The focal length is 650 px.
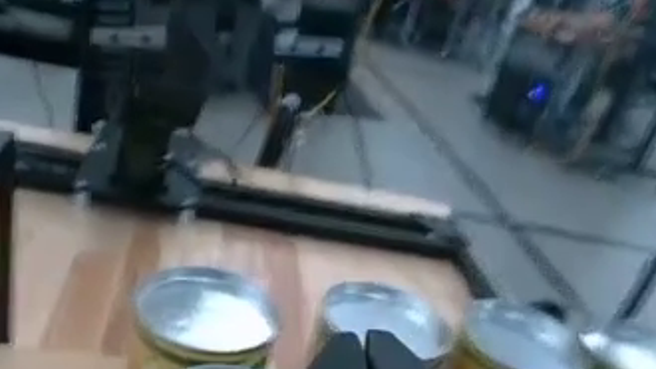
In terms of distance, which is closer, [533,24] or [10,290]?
[10,290]

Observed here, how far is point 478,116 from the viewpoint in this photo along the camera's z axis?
5.48 m

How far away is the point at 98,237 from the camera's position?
60.1 centimetres

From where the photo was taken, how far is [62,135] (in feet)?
2.57

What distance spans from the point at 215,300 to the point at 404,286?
1.310 feet

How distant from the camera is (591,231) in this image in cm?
373.8

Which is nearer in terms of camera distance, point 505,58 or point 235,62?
point 235,62

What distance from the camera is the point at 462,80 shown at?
5.17 metres

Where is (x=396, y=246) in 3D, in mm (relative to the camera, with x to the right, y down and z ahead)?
(77, 73, 740)

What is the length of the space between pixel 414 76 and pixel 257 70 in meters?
4.89

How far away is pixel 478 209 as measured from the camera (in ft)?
11.44

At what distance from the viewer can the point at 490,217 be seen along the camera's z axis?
3.45 meters

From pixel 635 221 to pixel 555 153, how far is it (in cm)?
114.2

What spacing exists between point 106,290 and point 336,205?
32.5cm

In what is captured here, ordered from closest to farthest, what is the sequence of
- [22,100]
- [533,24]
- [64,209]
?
1. [64,209]
2. [22,100]
3. [533,24]

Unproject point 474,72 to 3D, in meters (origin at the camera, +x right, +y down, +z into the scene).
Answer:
(1.106, -0.845, 5.144)

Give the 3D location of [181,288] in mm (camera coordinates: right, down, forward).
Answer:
(-69, 49, 297)

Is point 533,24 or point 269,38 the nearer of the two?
point 269,38

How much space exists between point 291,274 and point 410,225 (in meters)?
0.21

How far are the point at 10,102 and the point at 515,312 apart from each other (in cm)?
86.1

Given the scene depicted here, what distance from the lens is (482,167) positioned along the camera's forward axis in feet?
14.33

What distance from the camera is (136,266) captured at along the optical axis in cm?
57.0

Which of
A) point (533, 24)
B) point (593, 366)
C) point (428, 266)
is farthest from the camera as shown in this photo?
point (533, 24)
